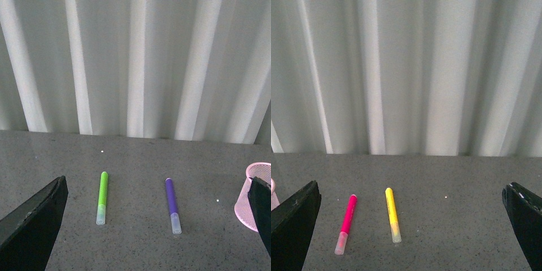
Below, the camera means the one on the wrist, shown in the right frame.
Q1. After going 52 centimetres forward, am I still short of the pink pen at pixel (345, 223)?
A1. No.

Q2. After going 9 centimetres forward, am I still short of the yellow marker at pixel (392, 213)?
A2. Yes.

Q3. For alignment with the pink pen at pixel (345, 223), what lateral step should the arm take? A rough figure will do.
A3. Left 9 centimetres.

